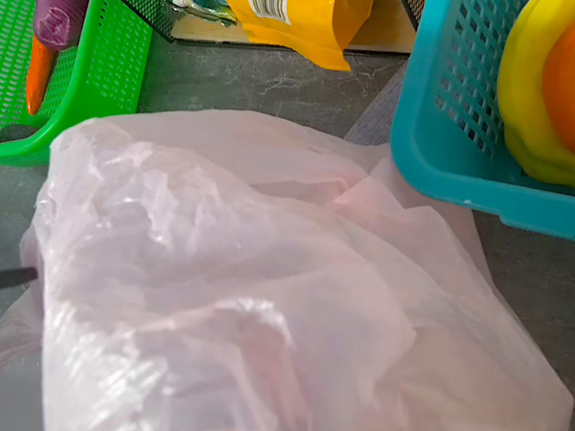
* **the point at (465, 121) camera depth:** 0.28 m.
* **the point at (309, 52) z distance from camera:** 0.36 m.
* **the point at (69, 416) camera depth:** 0.09 m.
* **distance the point at (309, 52) to the point at (459, 162):** 0.15 m.
